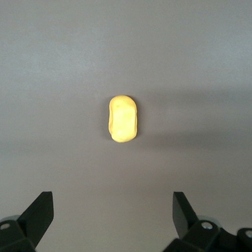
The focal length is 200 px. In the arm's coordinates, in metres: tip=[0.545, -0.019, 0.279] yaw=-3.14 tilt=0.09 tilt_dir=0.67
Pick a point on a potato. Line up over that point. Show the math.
Potato: pixel (123, 119)
Spot straight below the gripper: (130, 139)
Error right in the image ≈ -0.008 m
Error up in the image ≈ 0.049 m
Image right, in the arm's axes = (cos(yaw), sin(yaw)) = (cos(-3.14), sin(-3.14)) = (-1.000, -0.002)
Image up, in the arm's axes = (-sin(yaw), cos(yaw)) = (0.002, -1.000)
Move = error right · image right + error up · image up = -0.008 · (-1.000, -0.002) + 0.049 · (0.002, -1.000) = (0.008, -0.049) m
New position = tip + move = (0.545, -0.019) + (0.008, -0.049) = (0.553, -0.068) m
Length of the move = √(0.008² + (-0.049)²) = 0.050 m
Lined up to begin with (within 0.02 m)? 0.050 ≥ 0.02, so no
